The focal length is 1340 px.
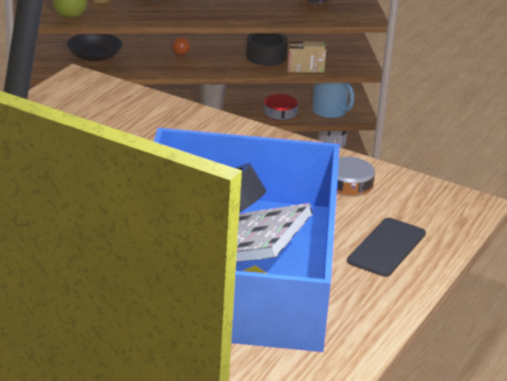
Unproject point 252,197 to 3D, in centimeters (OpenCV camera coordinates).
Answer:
(-0.2, 1.0, 201.3)

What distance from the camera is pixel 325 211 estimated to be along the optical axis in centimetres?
223.8

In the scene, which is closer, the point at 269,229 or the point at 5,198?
the point at 5,198

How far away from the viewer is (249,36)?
10.788 ft

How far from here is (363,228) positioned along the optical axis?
2.206 m

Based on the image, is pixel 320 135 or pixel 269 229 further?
pixel 320 135

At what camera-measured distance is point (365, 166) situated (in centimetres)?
231.1

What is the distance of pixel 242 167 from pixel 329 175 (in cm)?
21.4

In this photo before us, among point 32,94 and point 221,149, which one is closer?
point 221,149

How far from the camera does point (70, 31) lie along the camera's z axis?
3.081 metres

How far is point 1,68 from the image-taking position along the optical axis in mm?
4083

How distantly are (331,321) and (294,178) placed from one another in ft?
1.082

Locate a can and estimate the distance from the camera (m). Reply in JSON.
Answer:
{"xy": [354, 176], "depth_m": 2.279}

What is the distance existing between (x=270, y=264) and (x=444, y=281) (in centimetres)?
27.2

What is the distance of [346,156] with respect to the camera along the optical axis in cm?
233.6

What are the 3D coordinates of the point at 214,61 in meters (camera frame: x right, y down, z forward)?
(-0.096, -0.314, 3.269)

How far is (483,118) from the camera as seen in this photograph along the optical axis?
3.978m

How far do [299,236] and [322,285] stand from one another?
0.317 m
